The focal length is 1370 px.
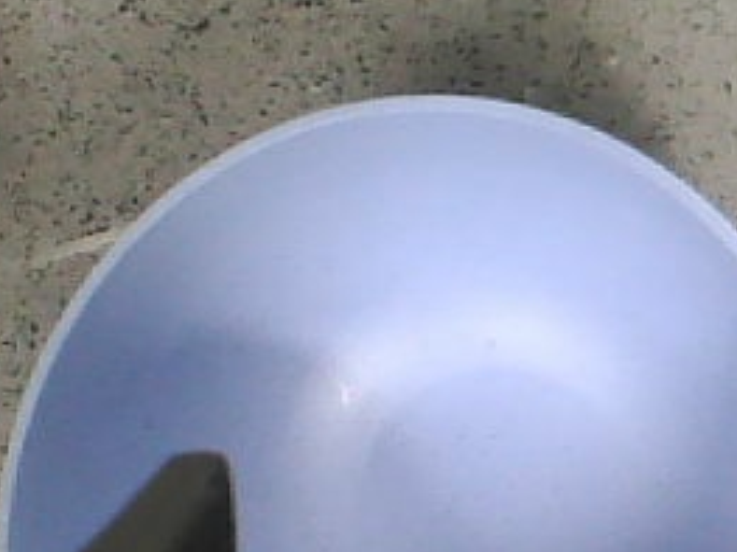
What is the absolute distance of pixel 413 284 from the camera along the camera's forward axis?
0.962ft

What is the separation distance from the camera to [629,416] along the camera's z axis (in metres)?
0.28

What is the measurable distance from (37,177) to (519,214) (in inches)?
5.57

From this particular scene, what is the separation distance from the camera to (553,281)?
28.3cm

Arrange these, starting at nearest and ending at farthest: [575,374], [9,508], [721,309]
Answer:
[721,309] < [9,508] < [575,374]

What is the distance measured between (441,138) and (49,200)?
135 mm

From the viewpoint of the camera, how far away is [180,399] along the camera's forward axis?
292 mm

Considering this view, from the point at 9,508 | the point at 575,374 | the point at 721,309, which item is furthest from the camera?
the point at 575,374

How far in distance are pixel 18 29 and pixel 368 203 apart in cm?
14.0

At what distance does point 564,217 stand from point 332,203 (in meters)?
0.05

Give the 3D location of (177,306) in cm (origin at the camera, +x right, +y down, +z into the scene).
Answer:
(-3.7, 0.6, 27.4)

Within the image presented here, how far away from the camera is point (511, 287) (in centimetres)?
29.1

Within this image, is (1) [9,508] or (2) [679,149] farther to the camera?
(2) [679,149]

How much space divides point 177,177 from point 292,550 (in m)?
0.10

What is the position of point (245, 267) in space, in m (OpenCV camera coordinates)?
(-0.024, -0.002, 0.275)

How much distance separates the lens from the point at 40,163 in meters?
0.36

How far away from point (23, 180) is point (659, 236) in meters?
0.18

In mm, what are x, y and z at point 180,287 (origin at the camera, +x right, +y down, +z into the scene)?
(-36, 2, 271)

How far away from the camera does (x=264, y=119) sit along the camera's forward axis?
339 millimetres

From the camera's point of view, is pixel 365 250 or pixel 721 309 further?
pixel 365 250

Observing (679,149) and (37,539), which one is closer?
(37,539)

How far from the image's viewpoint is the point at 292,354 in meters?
0.30

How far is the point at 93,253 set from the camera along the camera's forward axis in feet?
1.14
